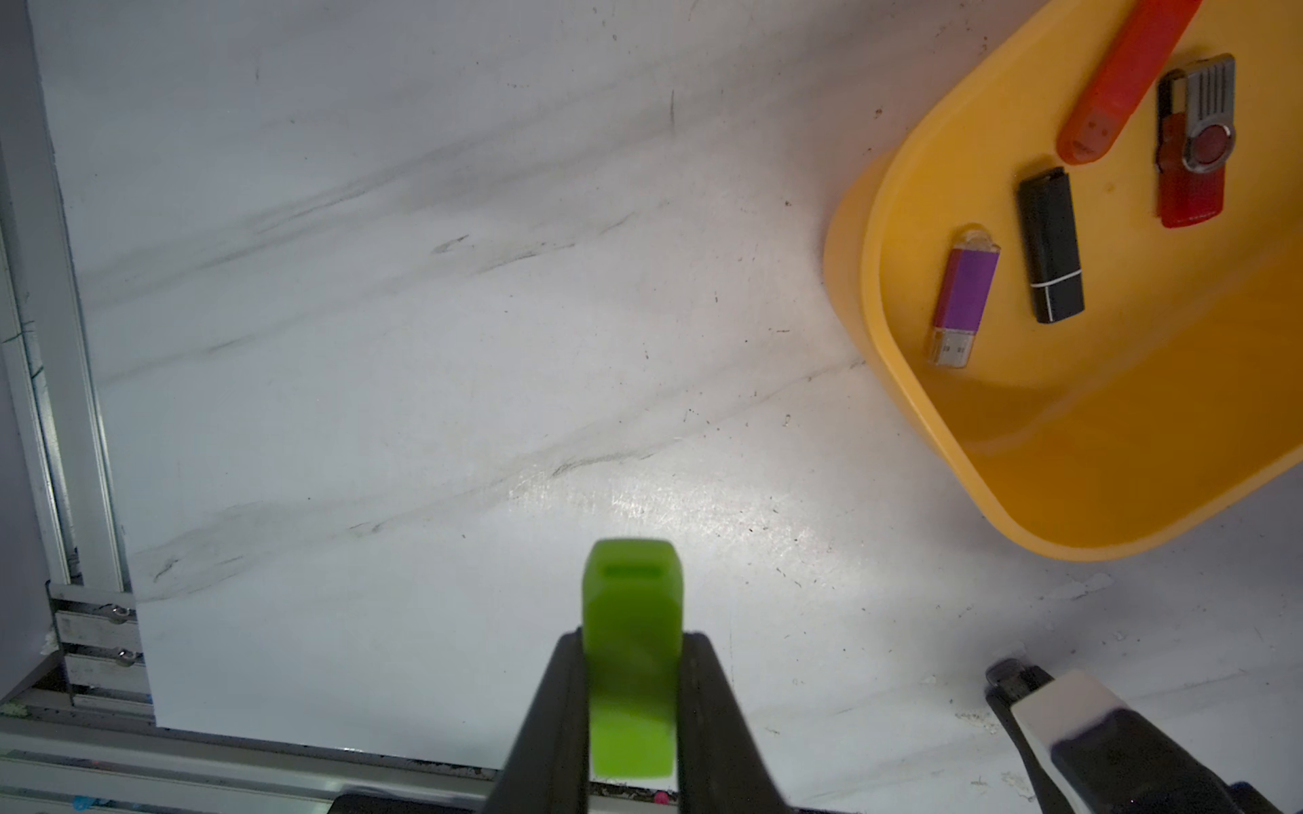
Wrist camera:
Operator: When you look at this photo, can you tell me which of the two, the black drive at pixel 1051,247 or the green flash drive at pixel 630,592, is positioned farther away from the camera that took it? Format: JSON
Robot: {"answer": "black drive"}
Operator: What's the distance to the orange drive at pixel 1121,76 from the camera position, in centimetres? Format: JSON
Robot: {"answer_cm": 17.0}
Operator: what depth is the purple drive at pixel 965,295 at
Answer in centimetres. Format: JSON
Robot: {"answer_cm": 19.0}
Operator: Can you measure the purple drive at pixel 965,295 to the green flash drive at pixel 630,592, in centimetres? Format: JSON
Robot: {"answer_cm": 19.0}
